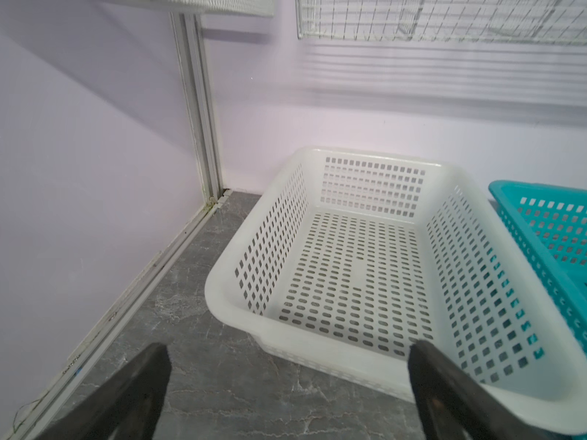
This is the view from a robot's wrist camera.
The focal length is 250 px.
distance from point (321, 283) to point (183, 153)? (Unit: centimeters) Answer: About 33.4 centimeters apart.
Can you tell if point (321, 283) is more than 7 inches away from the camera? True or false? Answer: true
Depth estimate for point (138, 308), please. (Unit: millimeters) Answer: 299 millimeters.
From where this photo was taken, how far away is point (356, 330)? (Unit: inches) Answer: Around 11.2 inches.
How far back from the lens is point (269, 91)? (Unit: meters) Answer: Looks like 0.441 meters.
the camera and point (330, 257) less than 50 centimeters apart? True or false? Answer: true
